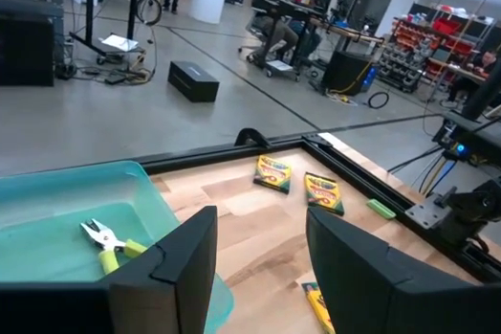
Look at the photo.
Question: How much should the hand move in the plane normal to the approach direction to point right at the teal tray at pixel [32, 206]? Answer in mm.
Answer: left: 265, down: 126

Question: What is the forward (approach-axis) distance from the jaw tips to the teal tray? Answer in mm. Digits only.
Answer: 249

